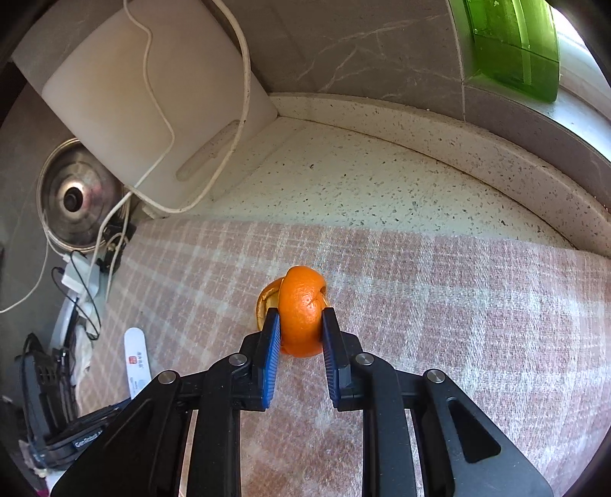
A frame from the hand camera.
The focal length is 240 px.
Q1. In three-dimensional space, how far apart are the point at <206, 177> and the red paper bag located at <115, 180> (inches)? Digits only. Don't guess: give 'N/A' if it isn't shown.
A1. N/A

Q2. Please give distance of the point at <372, 173> from the point at <359, 213>. (in inches) Digits only.
A2. 2.0

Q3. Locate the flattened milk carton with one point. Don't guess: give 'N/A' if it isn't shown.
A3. N/A

Q4. Point to the speckled counter. Don't guess: give 'N/A' if it isn't shown.
A4. <382, 180>

Q5. Give the pixel coordinates of the cloth. Don't guess: give 'N/A' if it isn't shown.
A5. <458, 306>

Q6. From the camera's point of view, which is nearer: the point at <227, 129> or the point at <404, 220>?
A6. point at <404, 220>

